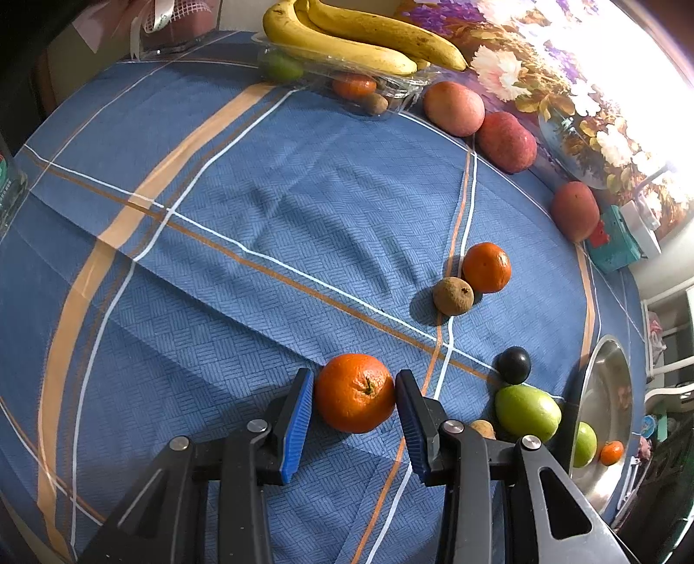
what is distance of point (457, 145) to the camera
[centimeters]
23.7 cm
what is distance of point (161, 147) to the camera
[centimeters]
14.6 cm
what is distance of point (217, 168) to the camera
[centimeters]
15.3 cm
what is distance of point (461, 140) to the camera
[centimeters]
24.4 cm
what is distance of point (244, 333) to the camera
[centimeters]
13.1 cm
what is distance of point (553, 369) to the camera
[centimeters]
18.6 cm
